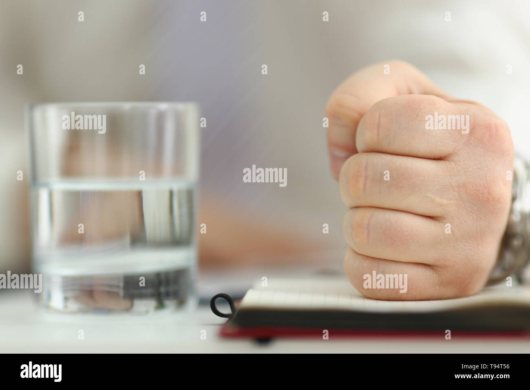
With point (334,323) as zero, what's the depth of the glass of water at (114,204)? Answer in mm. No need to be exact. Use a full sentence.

The depth of the glass of water at (114,204) minus the depth of point (334,323) comes out to 50 millimeters.

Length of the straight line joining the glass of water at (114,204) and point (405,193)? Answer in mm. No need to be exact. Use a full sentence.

A string stretched from the glass of water at (114,204) to point (405,193) would measure 128 millimeters.

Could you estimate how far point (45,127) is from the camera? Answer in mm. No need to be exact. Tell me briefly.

Point (45,127) sits 337 millimeters from the camera.

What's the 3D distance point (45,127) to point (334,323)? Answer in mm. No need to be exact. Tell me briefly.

Straight-line distance, point (45,127) to point (334,323): 157 millimeters.

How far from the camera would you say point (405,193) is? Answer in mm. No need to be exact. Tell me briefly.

The distance between the lens and point (405,193) is 306 millimeters.

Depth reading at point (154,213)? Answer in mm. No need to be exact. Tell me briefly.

Point (154,213) appears at a camera distance of 342 millimeters.

